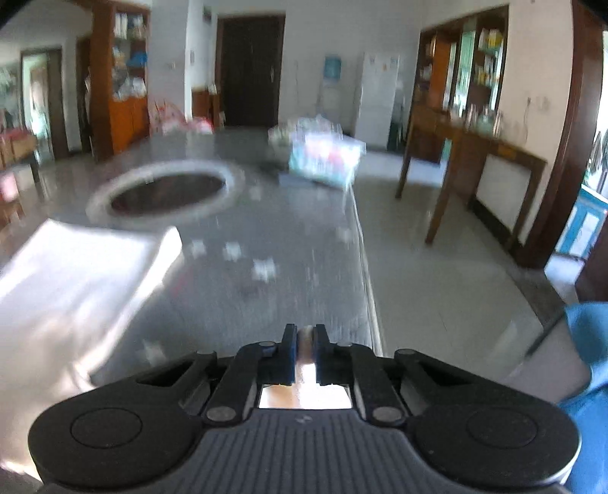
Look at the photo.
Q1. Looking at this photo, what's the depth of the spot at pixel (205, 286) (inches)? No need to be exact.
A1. 11 inches

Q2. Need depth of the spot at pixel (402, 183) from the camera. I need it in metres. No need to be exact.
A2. 2.22 metres

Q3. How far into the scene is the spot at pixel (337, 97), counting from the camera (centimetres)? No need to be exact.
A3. 370 centimetres

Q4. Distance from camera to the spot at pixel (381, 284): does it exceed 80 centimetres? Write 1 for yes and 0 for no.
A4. 1

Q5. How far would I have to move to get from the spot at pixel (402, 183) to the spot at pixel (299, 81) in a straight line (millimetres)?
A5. 2681 millimetres

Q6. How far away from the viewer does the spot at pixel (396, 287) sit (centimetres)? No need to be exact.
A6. 136 centimetres

